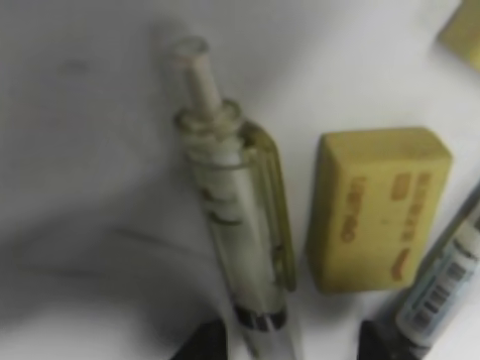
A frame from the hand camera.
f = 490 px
Query: how big is the eraser lengthwise
Result: 33 millimetres.
Query: How far does the eraser lie from the point of view of this shot?
Result: 87 millimetres.
Query: Give the depth of the pen relative to the camera.
Result: 99 millimetres.
Query: How wide must the gripper open to fit around the eraser?
Result: 23 millimetres.
